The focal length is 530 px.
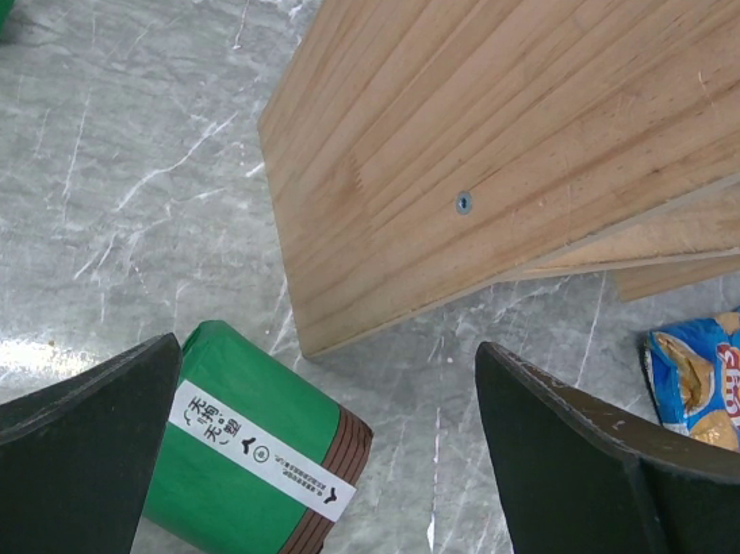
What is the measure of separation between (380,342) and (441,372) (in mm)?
62

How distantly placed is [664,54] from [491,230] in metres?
0.085

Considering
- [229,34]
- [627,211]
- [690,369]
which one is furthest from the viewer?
[690,369]

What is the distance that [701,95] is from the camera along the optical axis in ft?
0.484

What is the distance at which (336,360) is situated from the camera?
0.411 m

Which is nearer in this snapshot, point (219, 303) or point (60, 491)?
point (60, 491)

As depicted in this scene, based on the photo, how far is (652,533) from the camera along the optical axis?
0.064 m

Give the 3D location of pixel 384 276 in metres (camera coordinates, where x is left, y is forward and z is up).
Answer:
(-0.008, 0.291, 0.000)

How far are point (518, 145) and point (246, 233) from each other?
0.253m

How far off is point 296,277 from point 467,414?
190mm

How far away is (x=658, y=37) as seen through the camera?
15.6 centimetres

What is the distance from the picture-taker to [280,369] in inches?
11.24

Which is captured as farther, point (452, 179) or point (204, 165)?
point (204, 165)

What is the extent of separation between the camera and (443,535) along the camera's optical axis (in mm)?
411

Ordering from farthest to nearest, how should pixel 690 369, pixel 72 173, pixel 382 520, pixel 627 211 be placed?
pixel 690 369 → pixel 382 520 → pixel 72 173 → pixel 627 211

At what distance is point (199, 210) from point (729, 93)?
33.5 centimetres

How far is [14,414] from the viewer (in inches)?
3.39

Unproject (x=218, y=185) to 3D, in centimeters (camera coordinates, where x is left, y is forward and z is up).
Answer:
(11.7, 40.6, 7.0)

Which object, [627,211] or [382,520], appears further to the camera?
[382,520]

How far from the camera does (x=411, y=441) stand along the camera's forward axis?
42.2 cm

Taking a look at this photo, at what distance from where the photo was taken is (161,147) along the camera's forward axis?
39.3 centimetres

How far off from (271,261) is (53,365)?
165mm

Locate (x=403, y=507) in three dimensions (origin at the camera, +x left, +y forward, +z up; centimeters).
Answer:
(-2.6, 40.2, -17.7)
